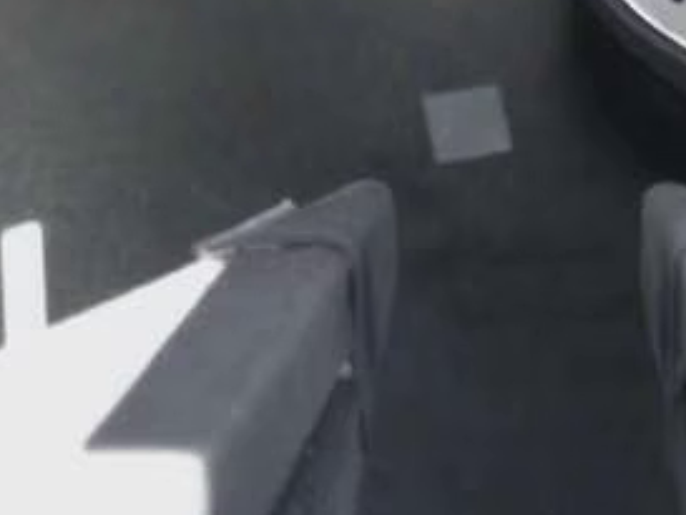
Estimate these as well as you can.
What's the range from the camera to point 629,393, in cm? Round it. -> 35
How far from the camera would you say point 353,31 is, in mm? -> 395
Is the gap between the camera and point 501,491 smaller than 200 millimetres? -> No.
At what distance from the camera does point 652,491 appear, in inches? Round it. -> 13
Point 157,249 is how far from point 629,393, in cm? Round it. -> 11
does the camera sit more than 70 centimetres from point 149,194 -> No.
